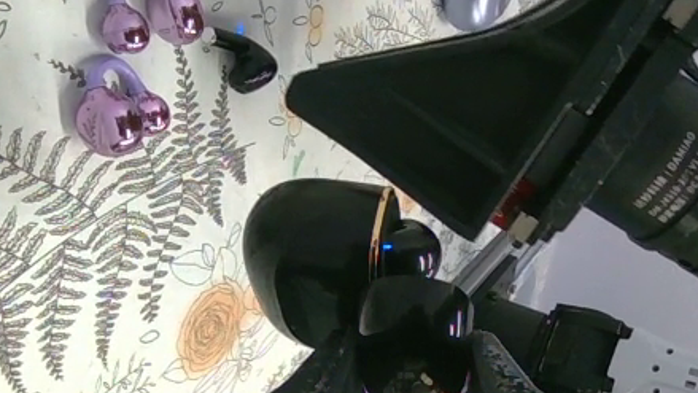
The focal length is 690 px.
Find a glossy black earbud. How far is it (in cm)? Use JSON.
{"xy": [252, 72], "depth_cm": 24.1}
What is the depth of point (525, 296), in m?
0.879
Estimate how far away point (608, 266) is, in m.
0.928
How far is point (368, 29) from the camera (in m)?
0.323
